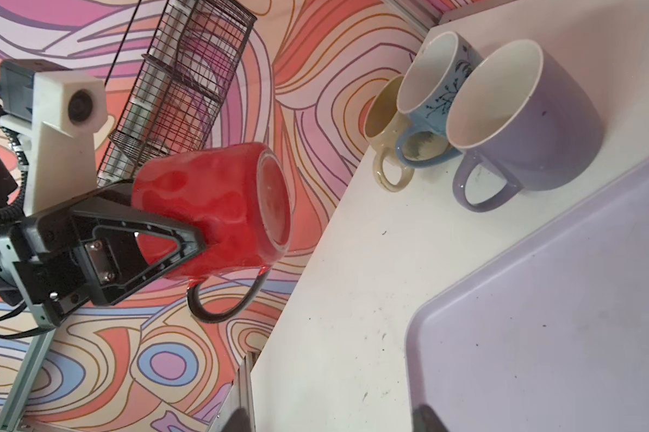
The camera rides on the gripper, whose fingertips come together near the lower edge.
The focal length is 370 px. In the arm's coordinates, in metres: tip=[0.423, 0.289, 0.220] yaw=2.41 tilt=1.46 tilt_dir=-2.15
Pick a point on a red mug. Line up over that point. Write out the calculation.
Red mug: at (213, 209)
Where the gripper would land: below the image
Error right in the image ≈ -0.071 m
Error up in the image ≈ 0.143 m
Image right, in the arm's axes = (cos(yaw), sin(yaw)) = (cos(2.41), sin(2.41)) = (-0.744, 0.668)
Image up, in the arm's axes = (-sin(yaw), cos(yaw)) = (-0.668, -0.744)
Move = error right × image right + error up × image up = -0.071 × (-0.744, 0.668) + 0.143 × (-0.668, -0.744) = (-0.043, -0.154) m
New position = tip + move = (0.423, 0.289) + (-0.043, -0.154) = (0.380, 0.135) m
Length of the move = √((-0.043)² + (-0.154)²) = 0.160 m
Lined up before the move (within 0.02 m)? 0.160 ≥ 0.02, so no
